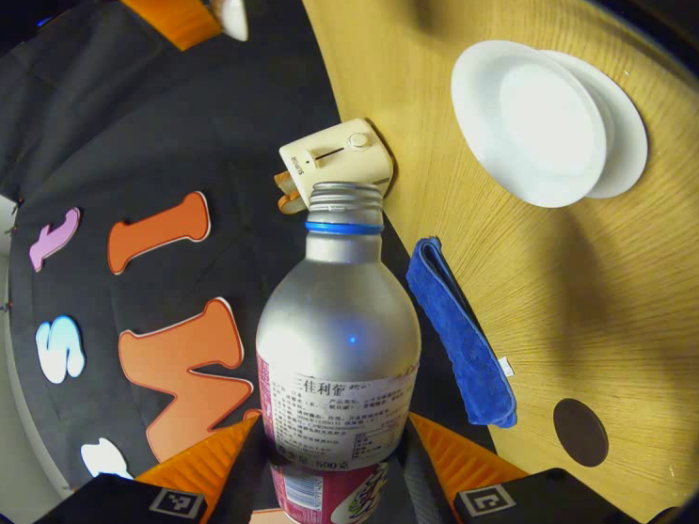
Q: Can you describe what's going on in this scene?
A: A gripper with orange fingers is holding a silver metal bottle with a printed label. Behind it is a wood-look table with white dishes, a cream toaster and a folded blue towel. Colorful letter shapes stand out against a dark surface beside the table.
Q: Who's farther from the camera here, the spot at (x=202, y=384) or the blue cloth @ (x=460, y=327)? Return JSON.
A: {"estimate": "spot at (x=202, y=384)"}
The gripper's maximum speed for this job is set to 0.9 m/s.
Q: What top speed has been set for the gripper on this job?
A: 0.9 m/s
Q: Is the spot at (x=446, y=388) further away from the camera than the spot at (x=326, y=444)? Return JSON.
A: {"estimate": true}
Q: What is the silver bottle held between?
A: The gripper's orange fingers
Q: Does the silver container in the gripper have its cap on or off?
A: The cap is off.
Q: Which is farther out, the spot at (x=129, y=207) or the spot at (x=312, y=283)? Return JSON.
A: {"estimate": "spot at (x=129, y=207)"}
